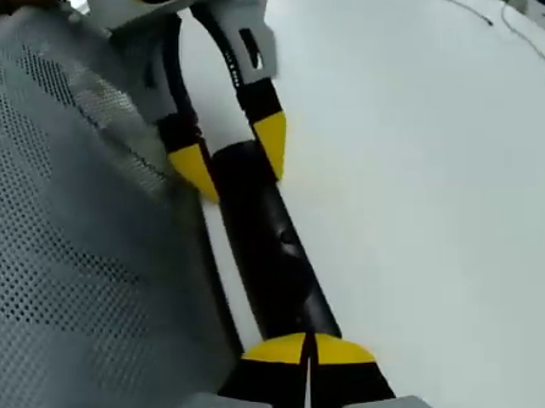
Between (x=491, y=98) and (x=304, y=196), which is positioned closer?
(x=304, y=196)

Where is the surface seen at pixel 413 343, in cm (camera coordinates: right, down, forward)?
(8.1, 8.4, 12.0)

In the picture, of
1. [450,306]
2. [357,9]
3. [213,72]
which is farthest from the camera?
[357,9]

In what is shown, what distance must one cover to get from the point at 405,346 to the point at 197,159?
170 mm

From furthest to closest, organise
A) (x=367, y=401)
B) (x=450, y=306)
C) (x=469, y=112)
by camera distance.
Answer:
(x=469, y=112) > (x=450, y=306) > (x=367, y=401)

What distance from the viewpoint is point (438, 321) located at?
0.401 feet

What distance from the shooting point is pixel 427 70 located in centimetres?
22.7

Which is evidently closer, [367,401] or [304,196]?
[367,401]

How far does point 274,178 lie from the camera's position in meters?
0.18

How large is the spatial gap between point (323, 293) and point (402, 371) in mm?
70

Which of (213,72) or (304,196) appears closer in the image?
(304,196)

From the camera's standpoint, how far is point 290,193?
0.18 m

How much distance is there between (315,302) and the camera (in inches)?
5.16

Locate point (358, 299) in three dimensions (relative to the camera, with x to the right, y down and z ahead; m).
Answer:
(0.050, 0.057, 0.139)

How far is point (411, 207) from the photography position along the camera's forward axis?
0.523 feet

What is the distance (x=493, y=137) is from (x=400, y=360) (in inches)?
8.52

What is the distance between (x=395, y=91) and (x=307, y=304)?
0.21 metres

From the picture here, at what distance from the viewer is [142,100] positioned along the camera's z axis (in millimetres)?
129

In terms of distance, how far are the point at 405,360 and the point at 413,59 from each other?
0.31 metres

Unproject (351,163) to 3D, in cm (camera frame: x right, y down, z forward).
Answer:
(5.8, -3.0, 18.3)

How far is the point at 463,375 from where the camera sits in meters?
0.10

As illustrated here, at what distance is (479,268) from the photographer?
0.13 meters

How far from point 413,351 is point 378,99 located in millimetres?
208
